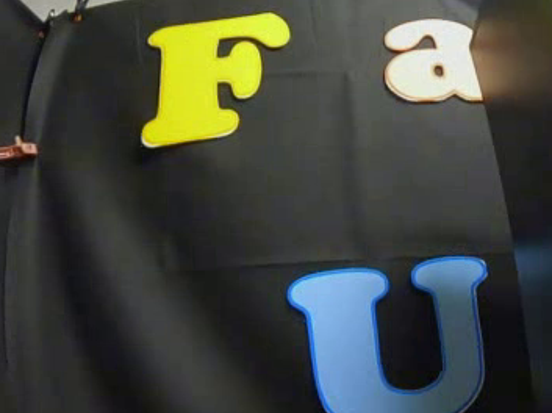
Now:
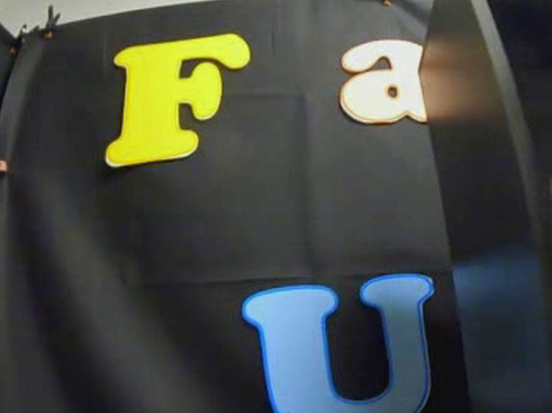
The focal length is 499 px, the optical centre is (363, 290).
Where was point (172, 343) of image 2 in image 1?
[214, 331]
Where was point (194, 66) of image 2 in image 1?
[233, 45]
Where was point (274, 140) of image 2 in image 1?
[318, 119]
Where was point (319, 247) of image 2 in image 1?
[368, 229]
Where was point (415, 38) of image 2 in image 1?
[459, 17]
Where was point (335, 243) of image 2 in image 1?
[384, 224]
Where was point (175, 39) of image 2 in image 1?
[212, 19]
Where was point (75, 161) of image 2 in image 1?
[109, 143]
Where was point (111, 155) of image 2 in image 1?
[147, 136]
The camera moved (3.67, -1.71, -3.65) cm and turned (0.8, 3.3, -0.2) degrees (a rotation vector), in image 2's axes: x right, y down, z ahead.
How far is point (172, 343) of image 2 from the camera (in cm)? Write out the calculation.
Match in image 1: (214, 331)
Lens distortion: too large to triangulate
Depth: about 77.4 cm
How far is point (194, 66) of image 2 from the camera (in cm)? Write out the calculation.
Match in image 1: (233, 45)
Lens distortion: too large to triangulate
Depth: about 85.3 cm
